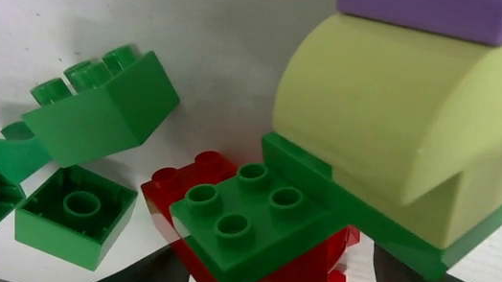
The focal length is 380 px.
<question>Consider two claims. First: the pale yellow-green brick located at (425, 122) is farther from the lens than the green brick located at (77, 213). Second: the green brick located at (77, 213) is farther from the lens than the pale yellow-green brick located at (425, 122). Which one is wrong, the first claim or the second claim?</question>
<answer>the first claim</answer>
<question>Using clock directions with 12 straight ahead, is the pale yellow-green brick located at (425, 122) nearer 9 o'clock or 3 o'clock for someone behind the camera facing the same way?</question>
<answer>3 o'clock</answer>
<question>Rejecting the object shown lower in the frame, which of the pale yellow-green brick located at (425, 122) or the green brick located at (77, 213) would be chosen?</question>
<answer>the pale yellow-green brick</answer>
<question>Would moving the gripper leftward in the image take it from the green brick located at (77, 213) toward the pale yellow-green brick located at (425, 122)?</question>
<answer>no</answer>
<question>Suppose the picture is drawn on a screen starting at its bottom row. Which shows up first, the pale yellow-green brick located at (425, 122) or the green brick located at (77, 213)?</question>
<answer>the green brick</answer>
